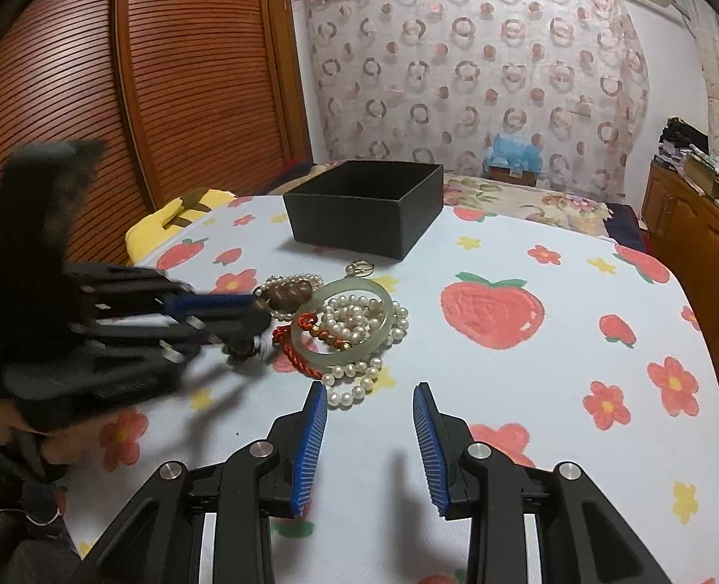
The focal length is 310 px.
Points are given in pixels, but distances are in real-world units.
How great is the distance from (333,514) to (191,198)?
813 millimetres

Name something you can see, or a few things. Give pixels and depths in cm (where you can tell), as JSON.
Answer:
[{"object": "yellow plush toy", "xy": [173, 219], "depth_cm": 67.5}, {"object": "flower-and-strawberry tablecloth", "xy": [546, 379], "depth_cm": 15.5}, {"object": "red sliding door", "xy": [148, 90]}, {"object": "open black box", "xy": [367, 212], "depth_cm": 25.9}, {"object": "pearl strands", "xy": [352, 384]}]

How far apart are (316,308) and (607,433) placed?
201mm

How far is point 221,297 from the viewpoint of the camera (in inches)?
6.56

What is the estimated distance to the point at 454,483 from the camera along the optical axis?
0.201ft

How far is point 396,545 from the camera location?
9.9 centimetres

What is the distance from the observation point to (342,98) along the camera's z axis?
196.3 centimetres

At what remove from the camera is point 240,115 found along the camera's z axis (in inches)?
40.43

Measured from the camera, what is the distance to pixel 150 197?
0.784 metres

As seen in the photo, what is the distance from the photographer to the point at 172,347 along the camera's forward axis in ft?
0.376

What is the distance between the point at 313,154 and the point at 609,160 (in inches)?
87.05

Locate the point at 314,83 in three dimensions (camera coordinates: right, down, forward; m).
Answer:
(-0.355, -1.609, 1.953)

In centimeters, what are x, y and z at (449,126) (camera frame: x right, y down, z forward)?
(58.9, -112.8, 179.9)

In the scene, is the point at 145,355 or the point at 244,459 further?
the point at 145,355

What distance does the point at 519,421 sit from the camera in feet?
0.452

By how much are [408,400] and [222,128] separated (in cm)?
119.5
